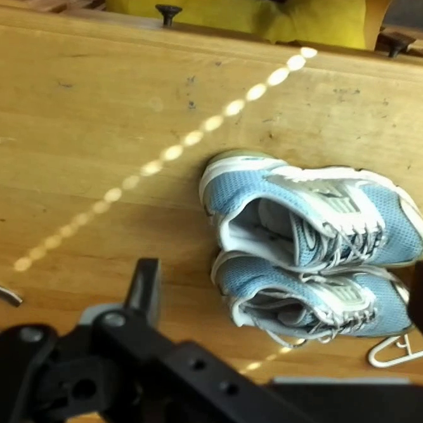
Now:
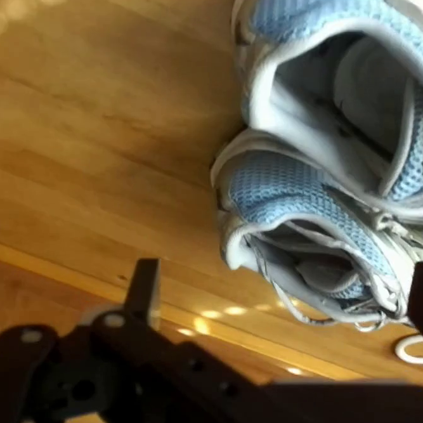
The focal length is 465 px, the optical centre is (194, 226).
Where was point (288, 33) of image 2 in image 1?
[228, 209]
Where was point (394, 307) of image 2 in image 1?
[332, 322]
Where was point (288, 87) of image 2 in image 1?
[238, 224]
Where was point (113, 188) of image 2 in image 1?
hidden
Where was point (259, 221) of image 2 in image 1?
[244, 295]
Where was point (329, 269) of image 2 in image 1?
[293, 312]
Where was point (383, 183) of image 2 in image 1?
[294, 259]
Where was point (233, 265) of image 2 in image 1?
[239, 324]
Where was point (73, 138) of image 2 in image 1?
[123, 280]
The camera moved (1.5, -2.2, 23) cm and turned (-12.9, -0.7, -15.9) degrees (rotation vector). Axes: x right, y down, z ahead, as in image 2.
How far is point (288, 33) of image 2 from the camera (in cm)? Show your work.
Same point in image 1: (228, 209)
Lens distortion: small
With the camera's turn undone = (228, 209) rotated by (12.9, 0.7, 15.9) degrees = (253, 114)
Shift in y = 114 - 33 = 81 px
Pixels from centre = 114 - 226 = -112 px
Depth = (focal length * move down - pixels from centre * move ahead) / shift = (465 * (-2.2) - (-112) * 23) / 81 = (-1023 - (-2576)) / 81 = 1553 / 81 = 19.2 cm
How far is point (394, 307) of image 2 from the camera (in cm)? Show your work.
Same point in image 1: (332, 322)
Lens distortion: small
With the camera's turn undone = (332, 322) rotated by (12.9, 0.7, 15.9) degrees = (317, 251)
Shift in x = 317 - 394 = -77 px
Pixels from centre = 317 - 194 = 123 px
Depth = (focal length * move right - pixels from centre * move ahead) / shift = (465 * 1.5 - 123 * 23) / (-77) = (697.5 - 2829) / (-77) = -2131.5 / (-77) = 27.7 cm
